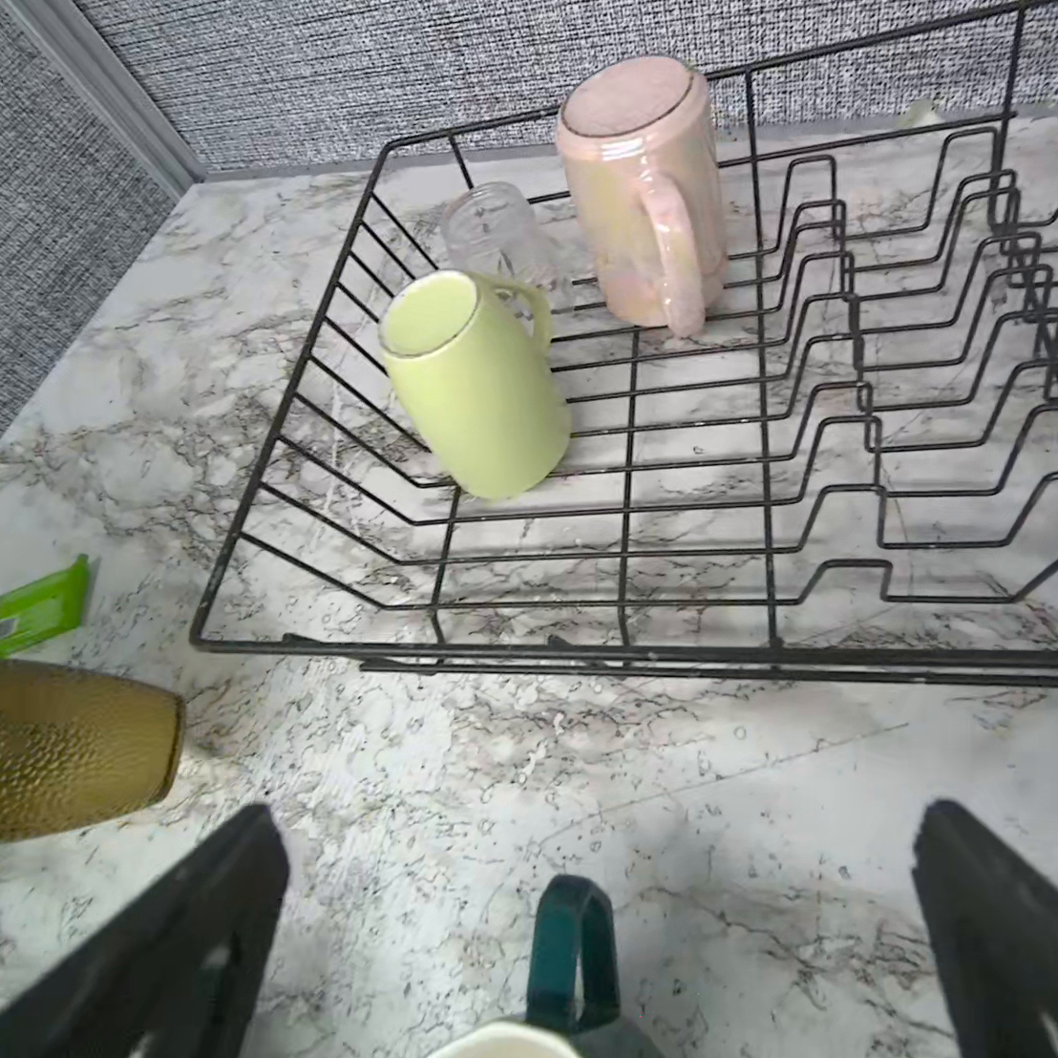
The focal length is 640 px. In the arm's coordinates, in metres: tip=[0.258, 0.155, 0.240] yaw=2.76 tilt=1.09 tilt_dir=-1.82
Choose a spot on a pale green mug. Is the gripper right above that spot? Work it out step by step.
Pale green mug: pixel (465, 363)
Where the gripper would land: (723, 909)
Offset right in the picture ~ -0.087 m
Offset up in the picture ~ 0.206 m
Picture right, in the arm's axes = (cos(yaw), sin(yaw)) = (cos(2.76), sin(2.76)) = (-0.928, 0.372)
Picture up, in the arm's axes = (-sin(yaw), cos(yaw)) = (-0.372, -0.928)
Move = offset right * picture right + offset up * picture up = -0.087 * (-0.928, 0.372) + 0.206 * (-0.372, -0.928) = (0.004, -0.224) m
New position = tip + move = (0.258, 0.155) + (0.004, -0.224) = (0.262, -0.069) m
Distance to move = sqrt(0.004**2 + (-0.224)**2) = 0.224 m
Lined up (within 0.02 m)? 0.224 >= 0.02, so no
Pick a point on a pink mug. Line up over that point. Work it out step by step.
Pink mug: pixel (637, 148)
Where the gripper would land: (723, 909)
Offset right in the picture ~ 0.007 m (measured in the arm's xy plane; from this camera angle, the point appears left of the landing spot)
Offset up in the picture ~ 0.296 m
Picture right, in the arm's axes = (cos(yaw), sin(yaw)) = (cos(2.76), sin(2.76)) = (-0.928, 0.372)
Picture up, in the arm's axes = (-sin(yaw), cos(yaw)) = (-0.372, -0.928)
Move = offset right * picture right + offset up * picture up = 0.007 * (-0.928, 0.372) + 0.296 * (-0.372, -0.928) = (-0.117, -0.272) m
New position = tip + move = (0.258, 0.155) + (-0.117, -0.272) = (0.141, -0.117) m
Distance to move = sqrt((-0.117)**2 + (-0.272)**2) = 0.296 m
Lined up to begin with (within 0.02 m)? 0.296 >= 0.02, so no
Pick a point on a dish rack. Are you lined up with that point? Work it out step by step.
Dish rack: pixel (1057, 426)
Where the gripper would land: (723, 909)
Offset right in the picture ~ 0.202 m
Offset up in the picture ~ 0.198 m
Picture right, in the arm's axes = (cos(yaw), sin(yaw)) = (cos(2.76), sin(2.76)) = (-0.928, 0.372)
Picture up, in the arm's axes = (-sin(yaw), cos(yaw)) = (-0.372, -0.928)
Move = offset right * picture right + offset up * picture up = 0.202 * (-0.928, 0.372) + 0.198 * (-0.372, -0.928) = (-0.261, -0.109) m
New position = tip + move = (0.258, 0.155) + (-0.261, -0.109) = (-0.003, 0.046) m
Distance to move = sqrt((-0.261)**2 + (-0.109)**2) = 0.283 m
Lined up (within 0.02 m)? 0.283 >= 0.02, so no
